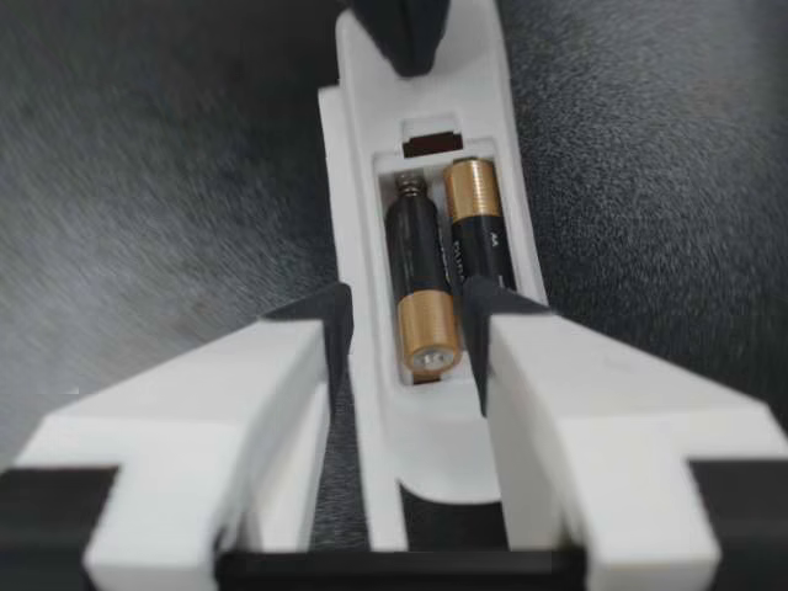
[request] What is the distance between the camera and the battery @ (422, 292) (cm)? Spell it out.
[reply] nineteen centimetres
